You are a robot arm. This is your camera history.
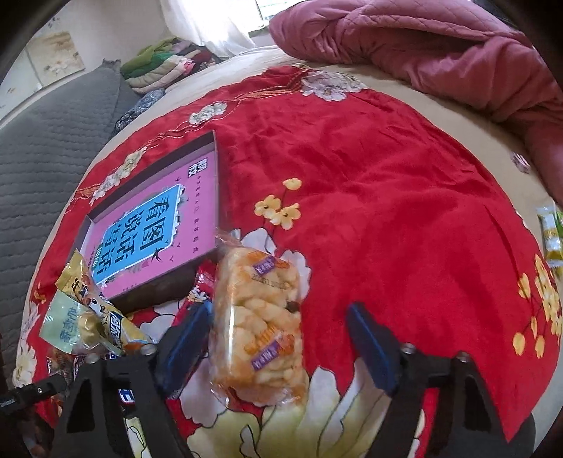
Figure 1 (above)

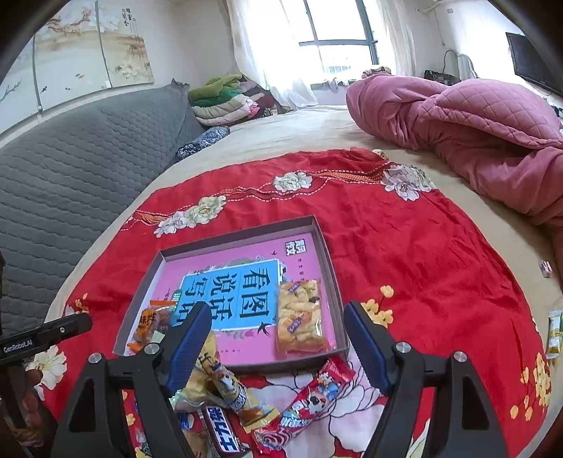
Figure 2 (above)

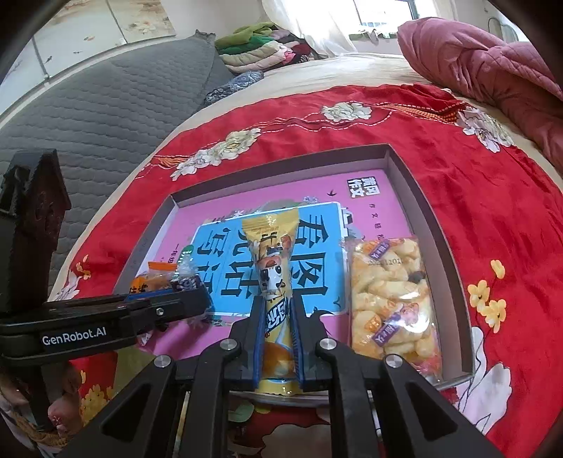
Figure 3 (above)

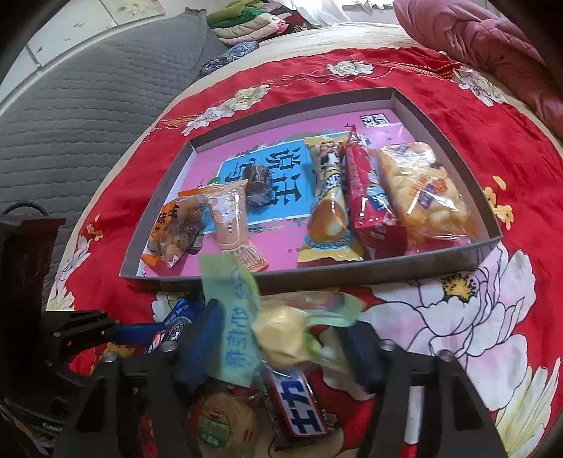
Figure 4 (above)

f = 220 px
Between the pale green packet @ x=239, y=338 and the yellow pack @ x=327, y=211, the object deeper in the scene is the yellow pack.
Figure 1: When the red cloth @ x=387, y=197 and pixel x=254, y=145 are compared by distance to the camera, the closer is the red cloth @ x=387, y=197.
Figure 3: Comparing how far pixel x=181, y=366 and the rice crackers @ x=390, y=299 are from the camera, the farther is the rice crackers @ x=390, y=299.
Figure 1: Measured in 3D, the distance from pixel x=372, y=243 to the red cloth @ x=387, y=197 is 4.9 cm.
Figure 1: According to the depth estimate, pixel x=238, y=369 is 8.4 cm from the camera.
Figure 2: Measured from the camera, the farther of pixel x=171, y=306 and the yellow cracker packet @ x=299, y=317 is pixel x=171, y=306.
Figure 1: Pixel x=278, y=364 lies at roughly 9.4 cm from the camera.
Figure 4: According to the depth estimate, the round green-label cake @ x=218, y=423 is 8.6 cm from the camera.
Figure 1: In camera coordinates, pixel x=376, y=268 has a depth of 12.7 cm.
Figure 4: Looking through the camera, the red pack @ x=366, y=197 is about 12.0 cm away.
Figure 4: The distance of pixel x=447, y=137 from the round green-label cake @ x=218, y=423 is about 30.7 cm.
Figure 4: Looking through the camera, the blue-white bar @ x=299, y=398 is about 9.2 cm away.
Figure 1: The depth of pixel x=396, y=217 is 14.2 cm.
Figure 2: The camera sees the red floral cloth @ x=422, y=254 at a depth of 25.9 cm.
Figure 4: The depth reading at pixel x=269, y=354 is 9.5 cm.
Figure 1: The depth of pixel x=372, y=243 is 13.7 cm.
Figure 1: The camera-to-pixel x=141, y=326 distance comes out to 15.4 cm.
